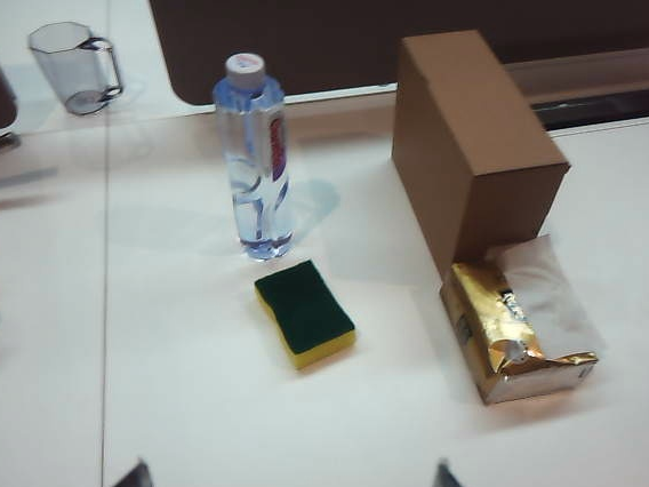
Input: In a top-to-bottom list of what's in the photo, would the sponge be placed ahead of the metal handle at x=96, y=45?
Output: No.
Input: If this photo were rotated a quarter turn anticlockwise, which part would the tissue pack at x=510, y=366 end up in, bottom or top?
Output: Top.
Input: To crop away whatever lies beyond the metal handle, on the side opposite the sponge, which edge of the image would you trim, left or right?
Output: Left.
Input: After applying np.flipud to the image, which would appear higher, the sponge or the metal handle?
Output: The sponge.
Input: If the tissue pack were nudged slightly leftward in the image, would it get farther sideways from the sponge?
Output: No.
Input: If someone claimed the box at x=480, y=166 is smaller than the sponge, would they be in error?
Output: Yes.
